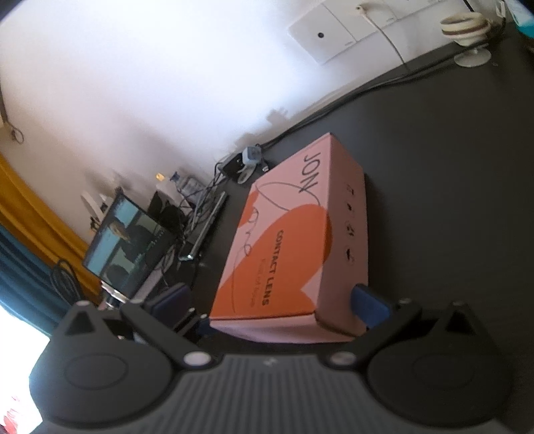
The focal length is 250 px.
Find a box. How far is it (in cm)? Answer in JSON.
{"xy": [297, 259], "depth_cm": 14.4}
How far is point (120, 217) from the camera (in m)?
0.699
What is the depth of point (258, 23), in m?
0.328
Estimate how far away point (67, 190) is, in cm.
110.7
